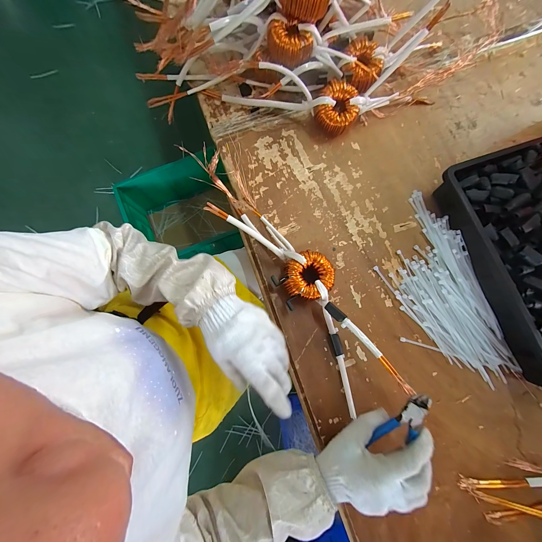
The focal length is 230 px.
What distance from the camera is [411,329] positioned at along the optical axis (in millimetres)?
383

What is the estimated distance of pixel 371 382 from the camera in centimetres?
37.1

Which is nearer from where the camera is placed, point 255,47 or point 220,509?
point 220,509

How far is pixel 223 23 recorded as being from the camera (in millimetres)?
357

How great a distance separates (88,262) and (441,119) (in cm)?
65.0

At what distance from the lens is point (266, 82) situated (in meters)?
0.466

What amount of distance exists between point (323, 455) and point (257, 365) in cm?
16.1

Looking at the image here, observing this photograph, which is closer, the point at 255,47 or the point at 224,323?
the point at 224,323

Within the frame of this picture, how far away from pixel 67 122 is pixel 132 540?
88.02 inches

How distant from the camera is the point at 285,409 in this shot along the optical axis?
0.928 feet

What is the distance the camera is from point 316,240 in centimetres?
41.7

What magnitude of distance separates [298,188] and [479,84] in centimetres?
43.1

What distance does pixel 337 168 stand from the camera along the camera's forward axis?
44.0 centimetres

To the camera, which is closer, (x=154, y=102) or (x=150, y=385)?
(x=150, y=385)

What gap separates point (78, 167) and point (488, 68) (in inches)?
86.35

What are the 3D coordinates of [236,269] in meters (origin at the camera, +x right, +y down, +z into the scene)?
(-0.073, -0.002, 0.492)

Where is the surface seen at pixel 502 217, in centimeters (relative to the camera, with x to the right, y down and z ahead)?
(36.0, -8.4, 36.2)

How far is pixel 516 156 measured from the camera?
0.370m

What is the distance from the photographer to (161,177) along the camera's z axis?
1.039m

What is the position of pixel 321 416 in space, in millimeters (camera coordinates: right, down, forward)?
(79, 229, 366)

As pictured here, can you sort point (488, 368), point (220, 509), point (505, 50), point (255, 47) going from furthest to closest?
point (505, 50), point (255, 47), point (488, 368), point (220, 509)

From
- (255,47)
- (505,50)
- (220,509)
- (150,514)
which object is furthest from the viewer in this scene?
(505,50)

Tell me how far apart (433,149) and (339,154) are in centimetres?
17.9
